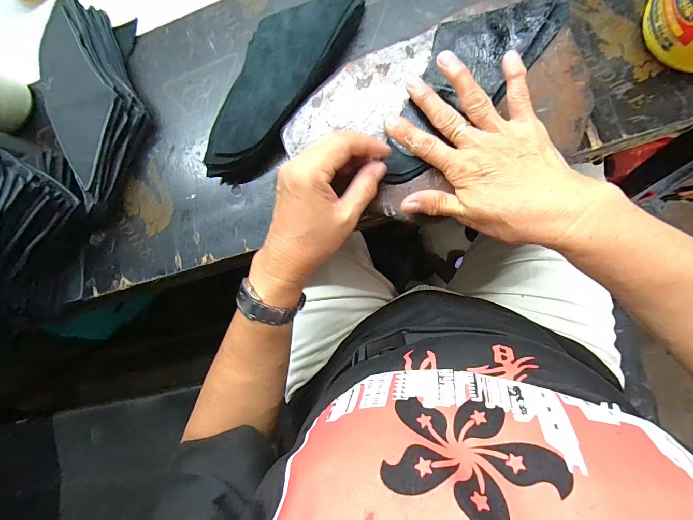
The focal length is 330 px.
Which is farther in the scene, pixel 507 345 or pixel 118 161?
pixel 118 161

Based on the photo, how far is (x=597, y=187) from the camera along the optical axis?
0.224m

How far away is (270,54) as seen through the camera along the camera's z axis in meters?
0.296

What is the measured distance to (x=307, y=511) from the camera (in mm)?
172

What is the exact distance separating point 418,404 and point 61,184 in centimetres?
37.2

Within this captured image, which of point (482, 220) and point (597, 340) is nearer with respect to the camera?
point (482, 220)

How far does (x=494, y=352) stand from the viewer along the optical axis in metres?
0.252

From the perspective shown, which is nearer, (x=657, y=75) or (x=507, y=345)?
(x=507, y=345)

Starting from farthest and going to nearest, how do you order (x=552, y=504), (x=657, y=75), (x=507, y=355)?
(x=657, y=75) > (x=507, y=355) > (x=552, y=504)

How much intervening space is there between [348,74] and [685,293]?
1.006 ft

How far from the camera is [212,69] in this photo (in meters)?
0.340

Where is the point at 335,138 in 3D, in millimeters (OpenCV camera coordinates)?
(-9, -93, 244)

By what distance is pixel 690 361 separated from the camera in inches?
8.88

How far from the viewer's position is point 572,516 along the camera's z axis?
0.493 ft

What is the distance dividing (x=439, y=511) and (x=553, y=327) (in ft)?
1.009

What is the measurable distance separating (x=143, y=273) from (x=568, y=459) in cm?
38.3

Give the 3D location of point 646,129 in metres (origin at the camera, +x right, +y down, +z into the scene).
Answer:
(0.266, -0.116, 0.291)

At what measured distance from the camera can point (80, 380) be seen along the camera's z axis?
35.44 inches

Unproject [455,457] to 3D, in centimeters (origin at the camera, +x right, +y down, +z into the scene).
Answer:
(5.9, 10.7, 18.2)

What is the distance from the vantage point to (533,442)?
17.8cm

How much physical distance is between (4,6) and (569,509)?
0.687 m

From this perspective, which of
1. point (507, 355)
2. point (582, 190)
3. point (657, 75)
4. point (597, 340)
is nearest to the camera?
point (582, 190)

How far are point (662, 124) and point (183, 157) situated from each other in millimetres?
455
